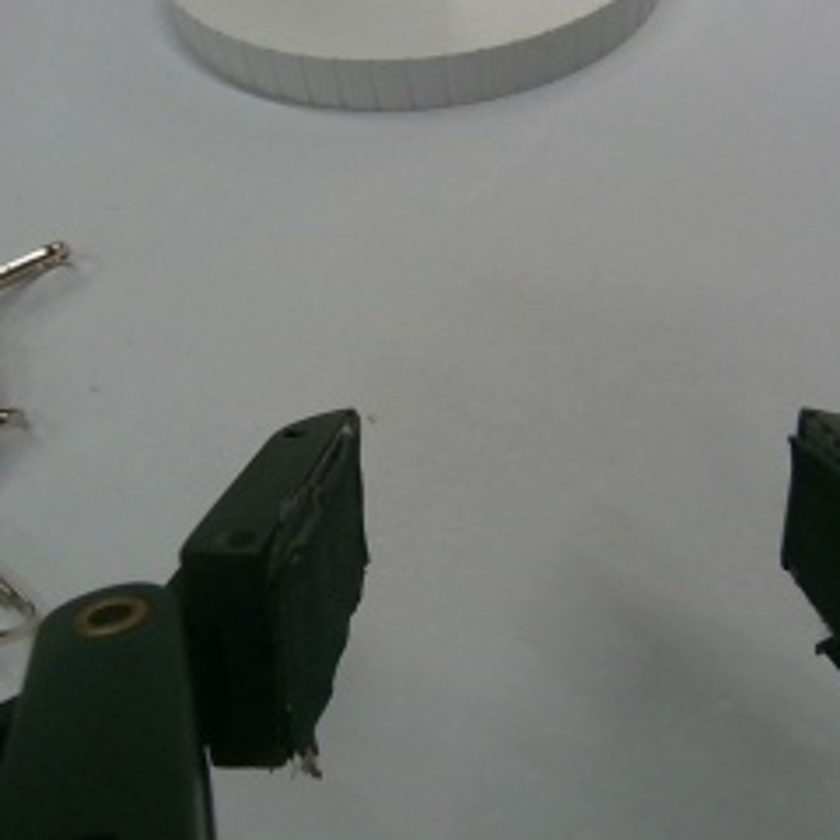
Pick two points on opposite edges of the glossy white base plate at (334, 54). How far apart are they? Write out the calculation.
Real span: about 12.0 cm
Opposite edges: (201, 56), (600, 56)
Span in the image = 600 - 201 = 399 px
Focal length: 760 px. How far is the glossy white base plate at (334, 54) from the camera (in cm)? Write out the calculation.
Depth = focal length * real span / span in the image = 760 * 12.0 / 399 = 22.9 cm
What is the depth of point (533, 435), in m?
0.157
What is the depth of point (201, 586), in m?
0.068
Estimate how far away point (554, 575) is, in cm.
14.0
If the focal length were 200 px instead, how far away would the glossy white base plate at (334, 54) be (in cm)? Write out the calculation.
Depth = focal length * real span / span in the image = 200 * 12.0 / 399 = 6.0 cm
